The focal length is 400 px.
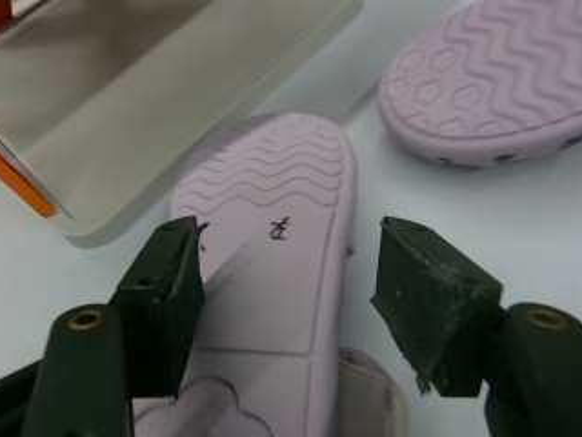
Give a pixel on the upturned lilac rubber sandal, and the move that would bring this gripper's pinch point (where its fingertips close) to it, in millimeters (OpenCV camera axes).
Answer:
(282, 208), offset (-3, -11, 24)

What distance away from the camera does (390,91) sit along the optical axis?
178 millimetres

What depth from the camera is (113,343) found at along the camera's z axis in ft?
0.194

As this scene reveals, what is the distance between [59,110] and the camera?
246 mm

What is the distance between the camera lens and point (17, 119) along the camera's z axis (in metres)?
0.250

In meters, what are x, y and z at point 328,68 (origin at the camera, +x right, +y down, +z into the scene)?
(0.021, -0.089, 0.236)

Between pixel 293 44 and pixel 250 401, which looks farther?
pixel 293 44

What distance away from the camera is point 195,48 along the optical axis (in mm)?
256

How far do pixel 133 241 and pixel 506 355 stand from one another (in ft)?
0.562

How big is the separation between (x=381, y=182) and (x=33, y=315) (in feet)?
0.586

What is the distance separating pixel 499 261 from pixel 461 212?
26mm

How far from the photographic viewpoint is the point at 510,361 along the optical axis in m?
0.065

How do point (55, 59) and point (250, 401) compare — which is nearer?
point (250, 401)

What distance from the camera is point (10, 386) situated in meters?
0.060

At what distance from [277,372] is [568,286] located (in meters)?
0.125

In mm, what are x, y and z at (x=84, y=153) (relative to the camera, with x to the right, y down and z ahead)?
(-121, -38, 221)

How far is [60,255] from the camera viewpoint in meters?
0.196

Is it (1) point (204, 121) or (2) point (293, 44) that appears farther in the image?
(2) point (293, 44)
